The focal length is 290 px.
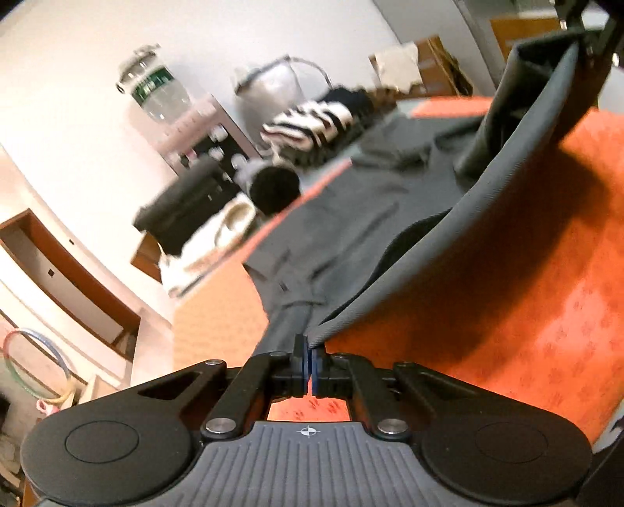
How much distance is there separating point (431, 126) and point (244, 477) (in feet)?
1.85

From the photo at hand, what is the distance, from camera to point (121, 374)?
227.4cm

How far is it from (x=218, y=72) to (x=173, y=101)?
24.6cm

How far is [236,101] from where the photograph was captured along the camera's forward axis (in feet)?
3.35

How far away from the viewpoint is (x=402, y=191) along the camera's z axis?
1.173 ft

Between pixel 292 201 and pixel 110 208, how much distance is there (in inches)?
37.03

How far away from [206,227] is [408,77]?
3.585 ft

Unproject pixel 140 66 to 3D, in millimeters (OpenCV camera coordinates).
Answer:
(-605, -737, 735)

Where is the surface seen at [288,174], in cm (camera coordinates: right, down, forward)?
(-3.8, -19.5, 57.6)

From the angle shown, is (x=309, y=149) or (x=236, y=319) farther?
(x=309, y=149)

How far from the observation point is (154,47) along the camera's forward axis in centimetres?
72.5

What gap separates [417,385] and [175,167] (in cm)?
102.4

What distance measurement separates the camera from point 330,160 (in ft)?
2.15

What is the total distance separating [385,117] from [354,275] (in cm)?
56.8

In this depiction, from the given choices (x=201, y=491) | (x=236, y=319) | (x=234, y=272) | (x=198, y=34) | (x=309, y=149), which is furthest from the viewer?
(x=198, y=34)

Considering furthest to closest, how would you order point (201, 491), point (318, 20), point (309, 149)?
point (318, 20), point (309, 149), point (201, 491)

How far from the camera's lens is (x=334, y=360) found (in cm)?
11.0

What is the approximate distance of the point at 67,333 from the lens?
191.0cm

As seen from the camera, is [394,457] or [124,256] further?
[124,256]

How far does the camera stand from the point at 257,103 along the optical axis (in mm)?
877

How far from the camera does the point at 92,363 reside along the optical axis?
2019mm

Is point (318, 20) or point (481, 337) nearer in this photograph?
point (481, 337)

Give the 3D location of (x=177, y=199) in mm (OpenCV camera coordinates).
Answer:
(-299, -161, 611)
